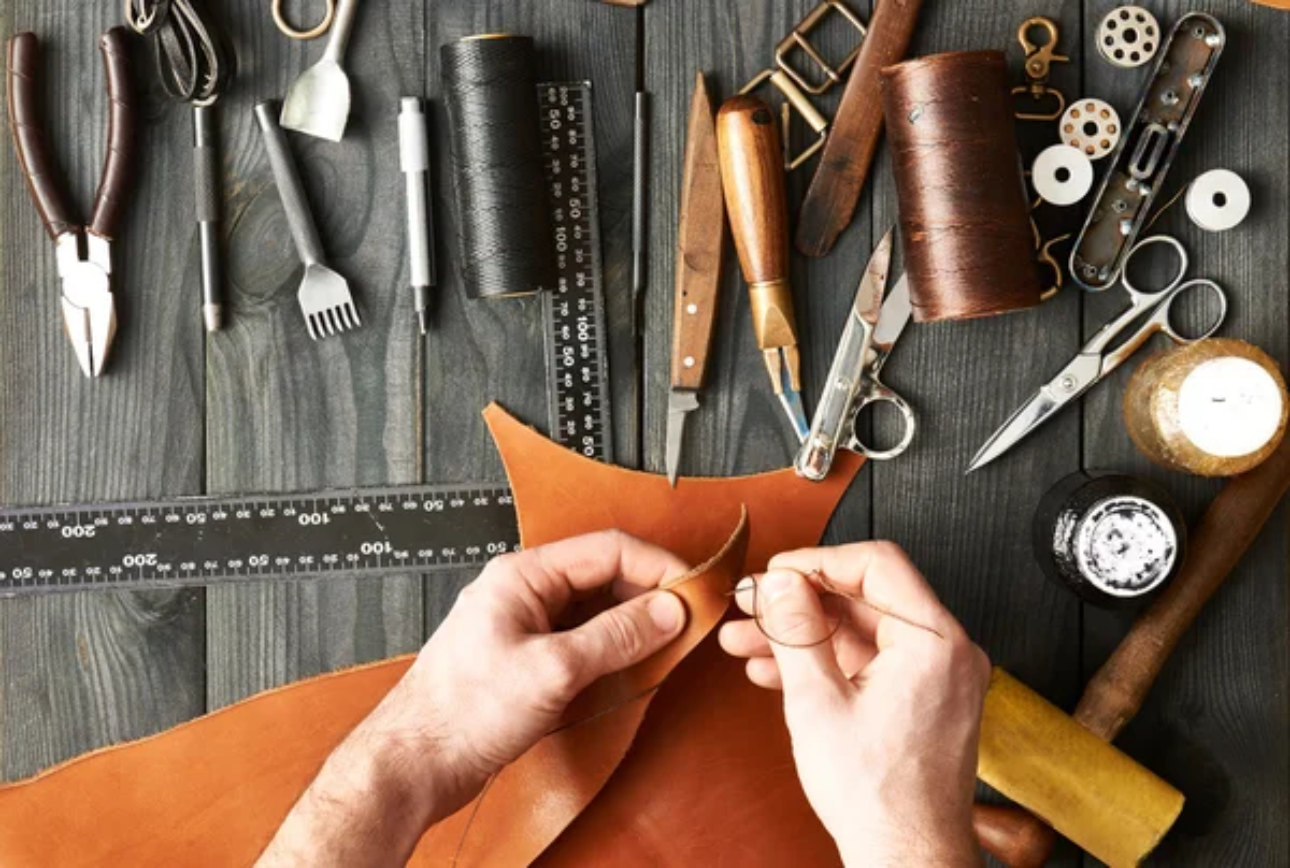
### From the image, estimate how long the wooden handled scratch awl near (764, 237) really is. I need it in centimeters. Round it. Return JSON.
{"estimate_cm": 14}

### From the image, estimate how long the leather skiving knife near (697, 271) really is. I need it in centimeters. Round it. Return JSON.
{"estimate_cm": 17}

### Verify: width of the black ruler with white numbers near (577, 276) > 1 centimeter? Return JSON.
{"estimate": true}

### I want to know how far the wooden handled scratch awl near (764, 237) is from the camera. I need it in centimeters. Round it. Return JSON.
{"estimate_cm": 76}

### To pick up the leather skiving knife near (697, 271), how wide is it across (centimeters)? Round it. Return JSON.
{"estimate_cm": 2}

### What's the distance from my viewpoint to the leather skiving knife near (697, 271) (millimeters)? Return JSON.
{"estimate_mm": 770}

